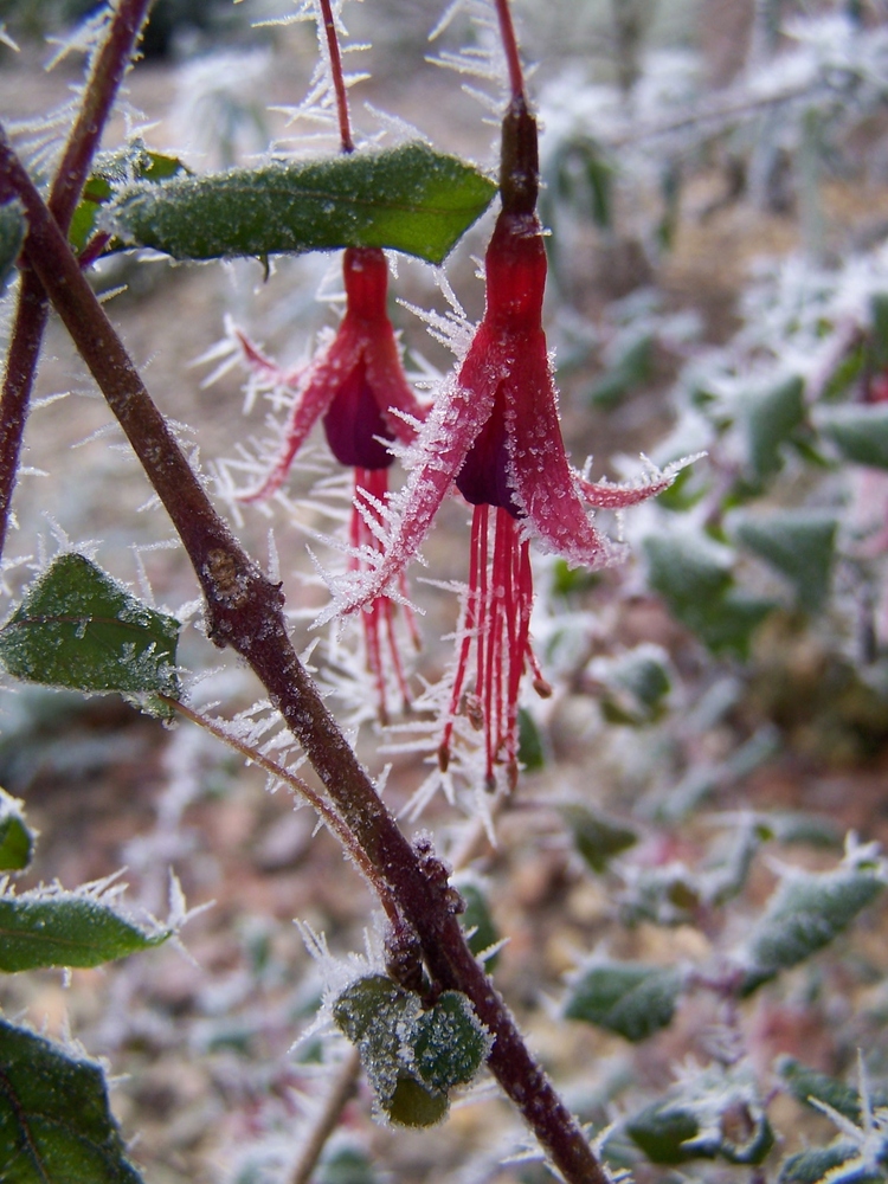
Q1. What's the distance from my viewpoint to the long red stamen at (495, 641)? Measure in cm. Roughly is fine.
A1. 11 cm, roughly.

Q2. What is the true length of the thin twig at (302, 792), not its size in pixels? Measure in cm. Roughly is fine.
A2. It measures roughly 2 cm.

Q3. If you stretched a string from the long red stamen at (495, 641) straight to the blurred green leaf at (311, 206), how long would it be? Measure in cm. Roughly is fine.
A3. Just about 3 cm.

